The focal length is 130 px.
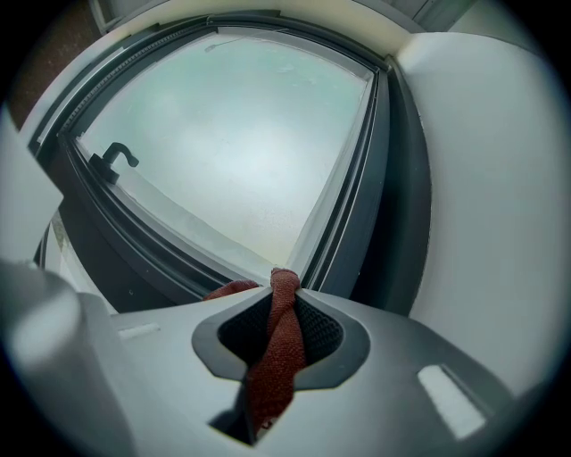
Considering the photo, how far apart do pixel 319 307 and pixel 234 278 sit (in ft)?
0.306

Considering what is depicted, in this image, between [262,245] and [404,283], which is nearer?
[404,283]

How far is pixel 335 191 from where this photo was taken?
173mm

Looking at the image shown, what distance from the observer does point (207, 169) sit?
18.1cm

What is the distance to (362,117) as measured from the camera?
21.8 cm

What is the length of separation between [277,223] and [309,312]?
0.133 m

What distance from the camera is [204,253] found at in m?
0.162

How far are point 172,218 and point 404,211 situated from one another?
0.938 feet

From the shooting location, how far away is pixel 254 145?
202mm

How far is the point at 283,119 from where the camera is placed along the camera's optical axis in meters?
0.221

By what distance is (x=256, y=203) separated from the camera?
190mm

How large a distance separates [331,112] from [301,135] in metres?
0.126

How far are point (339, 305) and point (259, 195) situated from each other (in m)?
0.168

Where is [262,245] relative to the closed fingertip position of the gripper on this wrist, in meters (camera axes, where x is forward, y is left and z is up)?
(0.077, 0.025, 0.022)

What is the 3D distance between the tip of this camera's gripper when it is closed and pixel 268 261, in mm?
77

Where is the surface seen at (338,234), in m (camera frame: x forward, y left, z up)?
(0.123, -0.050, -0.010)

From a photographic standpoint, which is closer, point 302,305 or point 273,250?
point 302,305

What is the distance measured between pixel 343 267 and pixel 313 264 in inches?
1.40

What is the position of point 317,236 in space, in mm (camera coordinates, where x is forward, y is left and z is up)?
(158, -38, -16)

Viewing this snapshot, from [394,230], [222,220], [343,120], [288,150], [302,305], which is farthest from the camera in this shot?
[343,120]

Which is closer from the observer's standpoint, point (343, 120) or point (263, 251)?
point (263, 251)

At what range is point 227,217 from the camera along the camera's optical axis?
0.179m

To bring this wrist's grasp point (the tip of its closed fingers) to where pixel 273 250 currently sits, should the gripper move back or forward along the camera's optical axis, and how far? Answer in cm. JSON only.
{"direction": "forward", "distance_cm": 7.9}

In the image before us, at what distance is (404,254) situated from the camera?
95mm

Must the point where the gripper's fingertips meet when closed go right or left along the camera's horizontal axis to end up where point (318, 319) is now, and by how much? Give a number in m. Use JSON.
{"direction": "right", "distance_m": 0.026}

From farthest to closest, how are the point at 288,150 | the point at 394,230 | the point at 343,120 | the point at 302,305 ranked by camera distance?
the point at 343,120
the point at 288,150
the point at 394,230
the point at 302,305

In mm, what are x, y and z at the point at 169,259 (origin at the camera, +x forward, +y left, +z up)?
(100, 107, -33)
